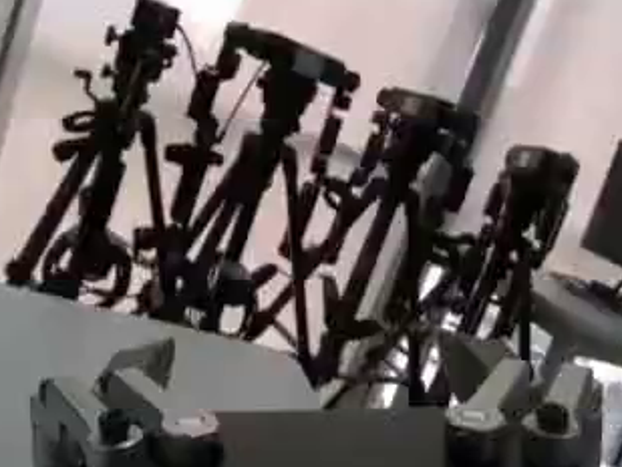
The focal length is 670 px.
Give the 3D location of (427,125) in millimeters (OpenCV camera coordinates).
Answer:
(219, -203, 1256)

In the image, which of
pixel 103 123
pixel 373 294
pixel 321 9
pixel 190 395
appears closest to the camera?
pixel 190 395

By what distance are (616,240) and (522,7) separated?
0.68m

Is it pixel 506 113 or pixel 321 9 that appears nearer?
pixel 321 9

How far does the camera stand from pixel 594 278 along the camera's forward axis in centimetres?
196.8

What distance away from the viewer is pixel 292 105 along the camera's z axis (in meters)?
1.20

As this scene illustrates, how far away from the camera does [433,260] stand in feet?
4.07

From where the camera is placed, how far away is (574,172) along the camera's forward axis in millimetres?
1243

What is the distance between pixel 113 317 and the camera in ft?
1.74

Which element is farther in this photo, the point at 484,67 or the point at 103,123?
the point at 484,67

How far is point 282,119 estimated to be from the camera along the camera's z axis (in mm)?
1210

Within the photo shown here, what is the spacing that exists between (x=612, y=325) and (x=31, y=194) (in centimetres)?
128.7

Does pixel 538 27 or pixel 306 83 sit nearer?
pixel 306 83

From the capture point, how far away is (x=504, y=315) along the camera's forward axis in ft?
4.23

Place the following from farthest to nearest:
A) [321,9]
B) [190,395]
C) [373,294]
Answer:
[321,9] → [373,294] → [190,395]

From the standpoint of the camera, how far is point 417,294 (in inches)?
49.01

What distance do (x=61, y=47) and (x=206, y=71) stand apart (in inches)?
19.41

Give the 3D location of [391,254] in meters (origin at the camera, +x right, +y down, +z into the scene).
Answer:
(0.164, 0.042, 1.374)

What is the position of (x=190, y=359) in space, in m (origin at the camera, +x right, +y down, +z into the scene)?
(-0.092, 0.095, 0.508)

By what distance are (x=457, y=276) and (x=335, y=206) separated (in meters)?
0.29

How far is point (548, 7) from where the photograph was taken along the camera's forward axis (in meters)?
1.75

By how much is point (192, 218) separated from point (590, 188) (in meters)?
1.27

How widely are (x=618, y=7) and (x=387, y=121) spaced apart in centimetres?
86.6
